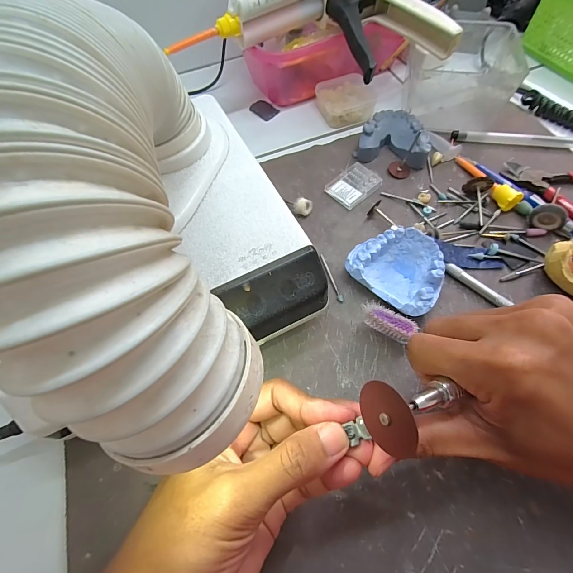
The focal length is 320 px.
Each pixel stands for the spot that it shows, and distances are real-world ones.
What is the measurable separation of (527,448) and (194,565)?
147mm

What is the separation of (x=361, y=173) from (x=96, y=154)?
0.893 feet

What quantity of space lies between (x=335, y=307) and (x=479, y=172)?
19.3cm

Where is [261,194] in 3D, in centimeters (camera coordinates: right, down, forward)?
(-1.7, -6.3, 21.9)

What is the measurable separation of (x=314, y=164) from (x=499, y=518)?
0.31 metres

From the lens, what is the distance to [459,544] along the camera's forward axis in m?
0.18

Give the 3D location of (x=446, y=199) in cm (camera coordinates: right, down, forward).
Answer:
(14.6, -7.9, 29.0)

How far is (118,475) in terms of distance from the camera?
0.687 ft

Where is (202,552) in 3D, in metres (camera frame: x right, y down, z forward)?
(-0.032, 0.102, 0.123)

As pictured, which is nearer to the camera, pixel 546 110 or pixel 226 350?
pixel 226 350

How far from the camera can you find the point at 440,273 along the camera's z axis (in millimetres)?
228

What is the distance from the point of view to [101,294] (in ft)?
0.23

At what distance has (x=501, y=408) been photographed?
5.41 inches

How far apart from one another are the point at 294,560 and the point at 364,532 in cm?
4.3

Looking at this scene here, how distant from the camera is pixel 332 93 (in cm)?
35.0

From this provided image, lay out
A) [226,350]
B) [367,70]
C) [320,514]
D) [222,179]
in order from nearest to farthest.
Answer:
1. [226,350]
2. [320,514]
3. [222,179]
4. [367,70]

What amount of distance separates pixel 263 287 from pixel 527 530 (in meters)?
0.21

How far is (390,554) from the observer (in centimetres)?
18.1

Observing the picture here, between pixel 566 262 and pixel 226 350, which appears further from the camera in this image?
pixel 566 262

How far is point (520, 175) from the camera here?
11.52 inches

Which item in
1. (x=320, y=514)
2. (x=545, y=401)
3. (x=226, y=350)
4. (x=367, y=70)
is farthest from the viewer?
(x=367, y=70)

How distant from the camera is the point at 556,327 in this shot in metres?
0.14

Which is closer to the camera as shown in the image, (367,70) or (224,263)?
(224,263)
